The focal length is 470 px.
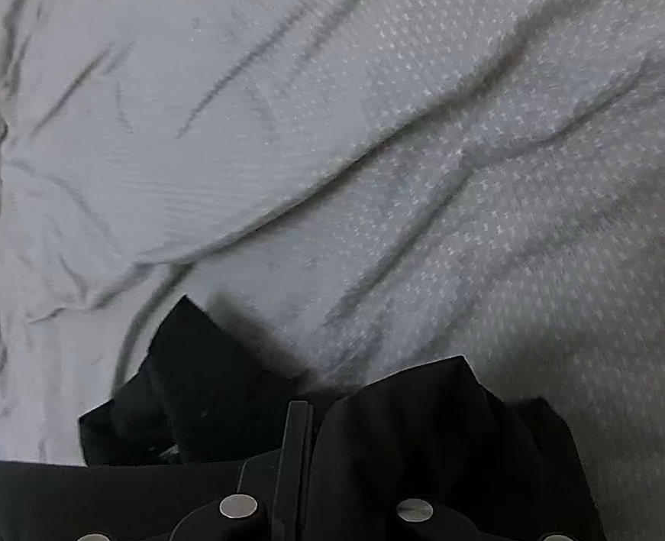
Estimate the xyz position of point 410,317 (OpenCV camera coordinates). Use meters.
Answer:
(0.029, 0.017, 0.172)

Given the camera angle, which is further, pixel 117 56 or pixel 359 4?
pixel 117 56

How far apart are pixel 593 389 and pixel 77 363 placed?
41.1cm

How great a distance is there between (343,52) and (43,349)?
445 mm

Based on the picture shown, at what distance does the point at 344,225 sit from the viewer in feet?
0.617

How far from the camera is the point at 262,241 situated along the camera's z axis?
0.723 feet

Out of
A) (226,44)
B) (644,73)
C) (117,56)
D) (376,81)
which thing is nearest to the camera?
(644,73)

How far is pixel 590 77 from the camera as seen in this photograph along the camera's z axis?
122 millimetres

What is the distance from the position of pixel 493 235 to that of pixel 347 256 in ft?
0.206

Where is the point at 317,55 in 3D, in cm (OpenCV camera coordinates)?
(-0.6, -9.3, 18.8)

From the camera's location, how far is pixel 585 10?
11.9 cm

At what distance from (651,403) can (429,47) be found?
0.142 meters

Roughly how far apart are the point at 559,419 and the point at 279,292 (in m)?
0.134

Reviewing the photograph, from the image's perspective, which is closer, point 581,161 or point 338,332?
point 581,161

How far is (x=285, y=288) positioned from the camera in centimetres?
21.4

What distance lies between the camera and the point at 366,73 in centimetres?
17.3

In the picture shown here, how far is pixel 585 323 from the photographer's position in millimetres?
131

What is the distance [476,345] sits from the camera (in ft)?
0.509

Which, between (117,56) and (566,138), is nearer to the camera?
(566,138)

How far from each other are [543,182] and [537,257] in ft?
0.078

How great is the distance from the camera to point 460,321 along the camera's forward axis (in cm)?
15.9

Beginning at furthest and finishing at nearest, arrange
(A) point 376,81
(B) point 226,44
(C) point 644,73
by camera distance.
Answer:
(B) point 226,44 > (A) point 376,81 > (C) point 644,73

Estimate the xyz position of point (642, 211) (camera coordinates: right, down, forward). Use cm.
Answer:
(9.3, -1.8, 11.7)
